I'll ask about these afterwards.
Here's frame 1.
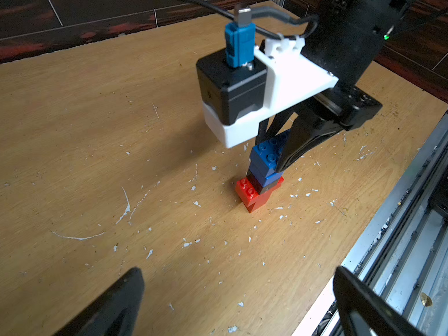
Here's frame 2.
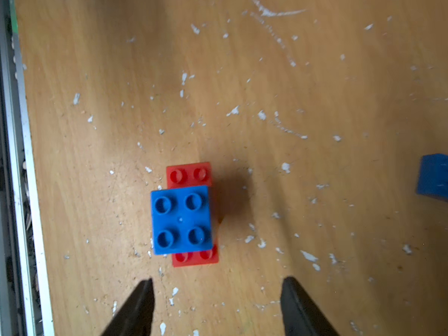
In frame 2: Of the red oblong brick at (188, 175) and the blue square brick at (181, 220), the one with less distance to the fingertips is the blue square brick.
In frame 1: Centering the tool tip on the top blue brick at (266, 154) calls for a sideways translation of 0.038m right.
